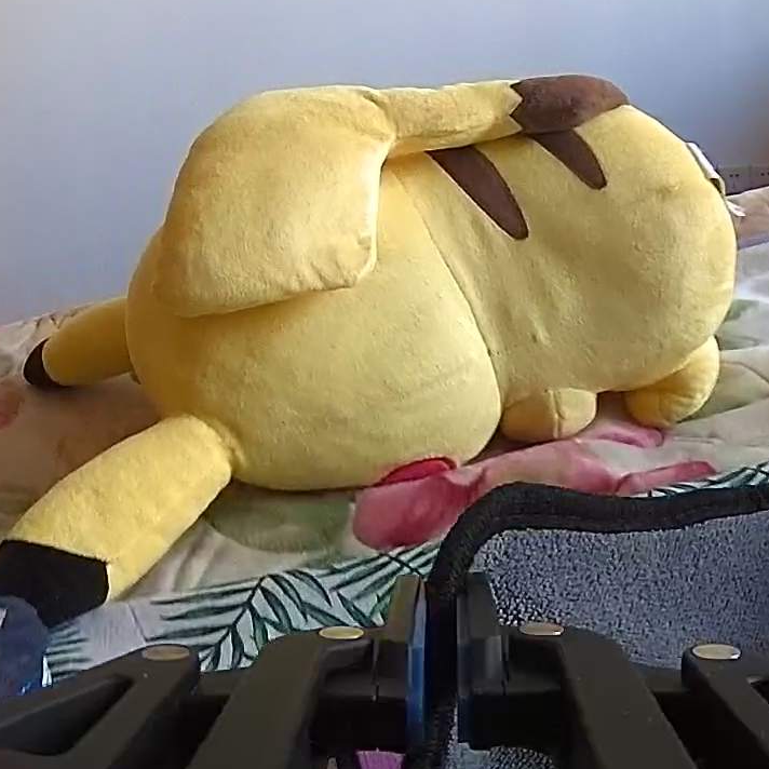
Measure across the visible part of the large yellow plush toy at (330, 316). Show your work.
Actual size ≈ 22.0 cm
Edges: (260, 94), (383, 480)
Apparent size = sqrt((383 - 260)^2 + (480 - 94)^2) = 405 px
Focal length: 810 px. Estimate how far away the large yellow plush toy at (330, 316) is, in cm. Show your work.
Distance from the camera = focal length * actual size / apparent size = 810 * 22.0 / 405 = 44.0 cm
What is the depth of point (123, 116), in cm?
122.9
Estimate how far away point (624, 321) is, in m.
0.458
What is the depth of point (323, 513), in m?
0.420
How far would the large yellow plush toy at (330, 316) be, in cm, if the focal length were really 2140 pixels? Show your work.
Distance from the camera = focal length * actual size / apparent size = 2140 * 22.0 / 405 = 116.2 cm
